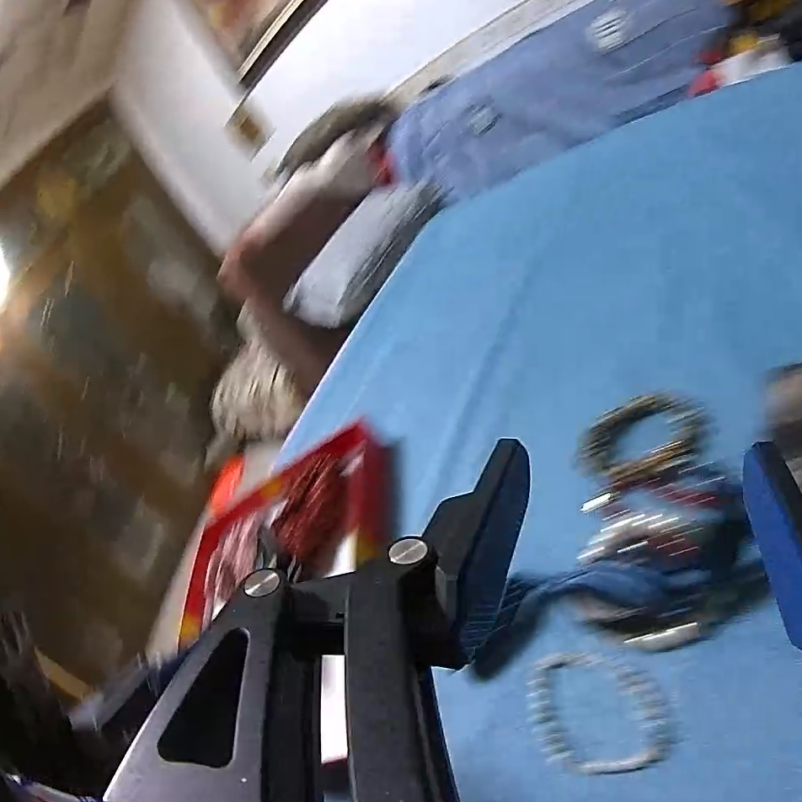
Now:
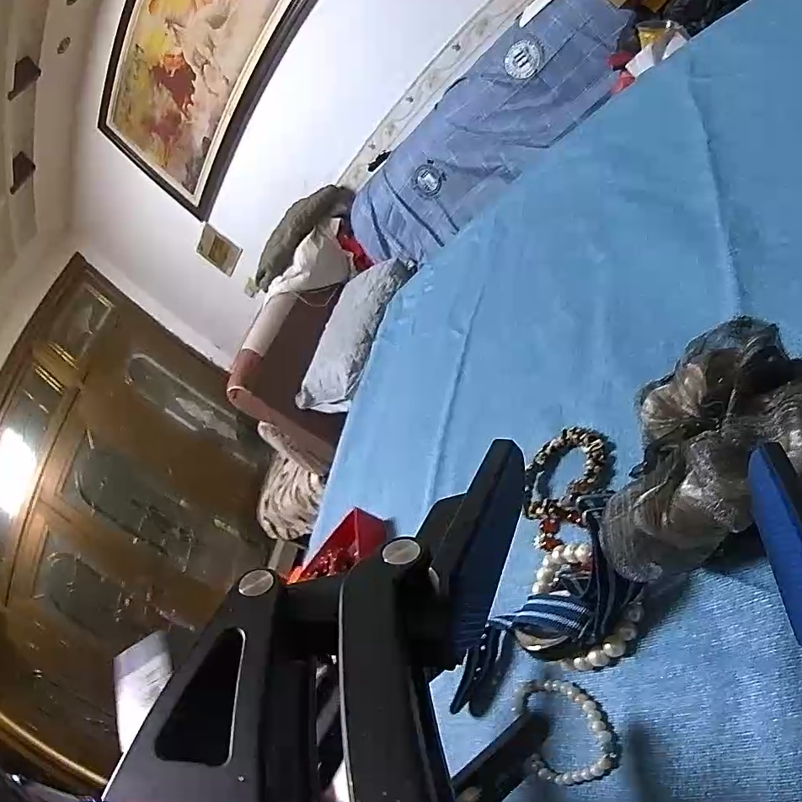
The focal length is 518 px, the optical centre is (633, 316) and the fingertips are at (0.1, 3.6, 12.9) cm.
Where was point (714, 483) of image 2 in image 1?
out of view
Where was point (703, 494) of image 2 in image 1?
out of view
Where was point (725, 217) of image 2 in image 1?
out of view
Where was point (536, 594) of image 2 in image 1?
[593, 559]
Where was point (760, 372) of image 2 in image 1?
out of view
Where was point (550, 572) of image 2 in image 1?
[612, 539]
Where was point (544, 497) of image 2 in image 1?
[611, 458]
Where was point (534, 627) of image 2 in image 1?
[596, 593]
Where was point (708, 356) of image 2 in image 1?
out of view
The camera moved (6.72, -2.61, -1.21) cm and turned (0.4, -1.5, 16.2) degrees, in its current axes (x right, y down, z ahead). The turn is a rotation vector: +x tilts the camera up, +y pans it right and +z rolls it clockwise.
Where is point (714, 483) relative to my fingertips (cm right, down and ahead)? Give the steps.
In image 1: out of view, so can't triangulate
Estimated depth ≈ 14.5 cm
Right of the camera ≈ 2.4 cm
Down from the camera ≈ 4.9 cm
From the fingertips = (right, down, depth) − fingertips = (2.4, 4.9, 14.5) − (0.1, 3.6, 12.9) = (2.3, 1.3, 1.6) cm
Between the fingers? maybe
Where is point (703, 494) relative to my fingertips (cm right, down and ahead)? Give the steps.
In image 1: out of view, so can't triangulate
Estimated depth ≈ 14.6 cm
Right of the camera ≈ 2.1 cm
Down from the camera ≈ 5.3 cm
From the fingertips = (right, down, depth) − fingertips = (2.1, 5.3, 14.6) − (0.1, 3.6, 12.9) = (2.0, 1.7, 1.7) cm
Between the fingers? no
